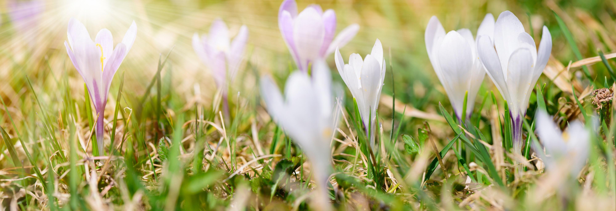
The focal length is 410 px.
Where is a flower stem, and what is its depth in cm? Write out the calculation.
Position in the image: (100, 132)
Edges: (99, 155), (101, 110)
Size in the image = √((101 - 99)² + (155 - 110)²) = 45 px
True size ≈ 2.3 cm
Distance from the camera = focal length · true size / size in the image = 410 · 2.3 / 45 = 21.0 cm
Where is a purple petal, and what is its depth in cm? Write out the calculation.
Position in the image: (308, 36)
Edges: (306, 70), (310, 7)
Size in the image = √((310 - 306)² + (70 - 7)²) = 63 px
True size ≈ 3.6 cm
Distance from the camera = focal length · true size / size in the image = 410 · 3.6 / 63 = 23.4 cm
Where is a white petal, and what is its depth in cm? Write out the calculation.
Position in the image: (456, 68)
Edges: (454, 31), (458, 117)
Size in the image = √((458 - 454)² + (117 - 31)²) = 86 px
True size ≈ 4.3 cm
Distance from the camera = focal length · true size / size in the image = 410 · 4.3 / 86 = 20.5 cm
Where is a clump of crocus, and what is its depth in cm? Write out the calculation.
Position in the image: (514, 65)
Edges: (509, 11), (520, 153)
Size in the image = √((520 - 509)² + (153 - 11)²) = 142 px
True size ≈ 6.5 cm
Distance from the camera = focal length · true size / size in the image = 410 · 6.5 / 142 = 18.8 cm
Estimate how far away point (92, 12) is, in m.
0.328
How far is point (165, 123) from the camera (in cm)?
26.9
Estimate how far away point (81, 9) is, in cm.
32.4
